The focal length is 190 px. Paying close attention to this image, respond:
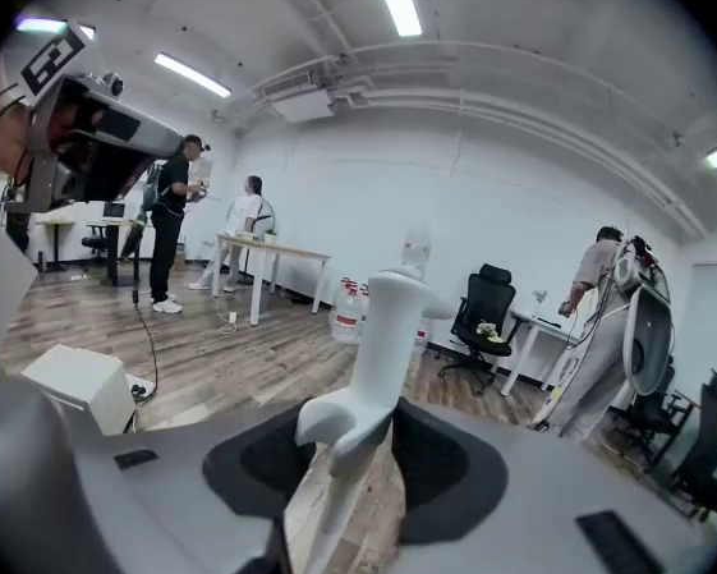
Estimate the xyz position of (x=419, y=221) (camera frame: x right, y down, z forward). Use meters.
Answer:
(0.655, -0.705, 2.001)

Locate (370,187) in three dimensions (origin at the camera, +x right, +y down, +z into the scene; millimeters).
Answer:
(151, -1301, 2402)

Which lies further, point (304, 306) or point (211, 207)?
point (211, 207)

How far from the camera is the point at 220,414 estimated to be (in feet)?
2.134

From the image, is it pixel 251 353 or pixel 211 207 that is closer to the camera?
pixel 251 353

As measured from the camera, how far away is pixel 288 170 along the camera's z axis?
2.920 metres

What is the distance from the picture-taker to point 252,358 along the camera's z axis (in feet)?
3.765

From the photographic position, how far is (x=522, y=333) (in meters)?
1.770

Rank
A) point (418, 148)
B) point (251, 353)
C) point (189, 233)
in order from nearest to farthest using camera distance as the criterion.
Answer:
point (251, 353)
point (418, 148)
point (189, 233)

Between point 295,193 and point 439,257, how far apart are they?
7.648 feet

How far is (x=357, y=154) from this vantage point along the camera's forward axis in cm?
246.5

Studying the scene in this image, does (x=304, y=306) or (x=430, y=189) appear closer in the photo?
(x=430, y=189)

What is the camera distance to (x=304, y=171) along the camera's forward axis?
2.796 m

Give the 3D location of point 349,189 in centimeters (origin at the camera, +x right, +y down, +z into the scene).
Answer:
(-11.7, -132.2, 251.0)

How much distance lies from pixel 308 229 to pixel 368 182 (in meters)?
1.073

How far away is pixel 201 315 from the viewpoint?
1487mm

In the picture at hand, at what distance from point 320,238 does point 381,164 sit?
129.6cm

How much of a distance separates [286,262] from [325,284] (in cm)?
81.1

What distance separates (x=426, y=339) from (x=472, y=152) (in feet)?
7.444

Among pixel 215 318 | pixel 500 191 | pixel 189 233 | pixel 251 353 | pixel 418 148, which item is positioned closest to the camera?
pixel 251 353

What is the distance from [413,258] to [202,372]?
2052mm

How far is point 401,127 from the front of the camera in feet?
7.279

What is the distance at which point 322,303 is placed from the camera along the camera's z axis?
2.706 meters
